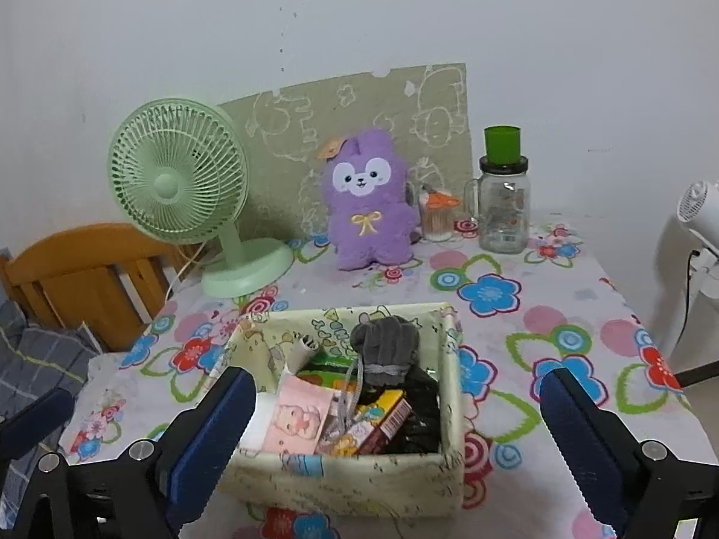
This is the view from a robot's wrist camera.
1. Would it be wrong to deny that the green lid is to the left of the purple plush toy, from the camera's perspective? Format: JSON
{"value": "no"}
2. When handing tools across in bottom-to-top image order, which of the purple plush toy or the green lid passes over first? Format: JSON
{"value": "the purple plush toy"}
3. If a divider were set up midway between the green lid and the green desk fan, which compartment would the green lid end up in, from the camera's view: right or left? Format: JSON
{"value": "right"}
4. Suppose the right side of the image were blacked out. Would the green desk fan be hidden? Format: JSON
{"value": "no"}
